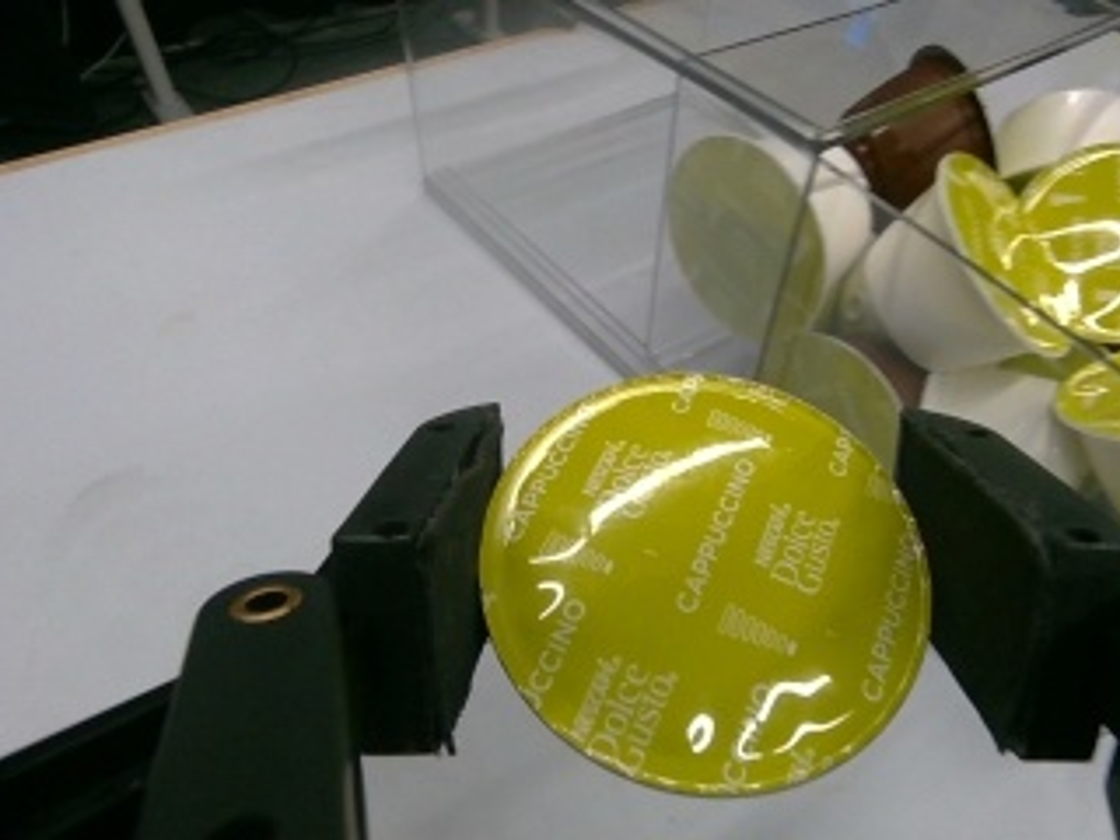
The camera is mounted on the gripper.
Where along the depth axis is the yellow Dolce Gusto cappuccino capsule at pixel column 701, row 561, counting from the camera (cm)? 9.0 cm.
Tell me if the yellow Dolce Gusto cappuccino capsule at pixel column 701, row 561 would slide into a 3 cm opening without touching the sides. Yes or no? No.
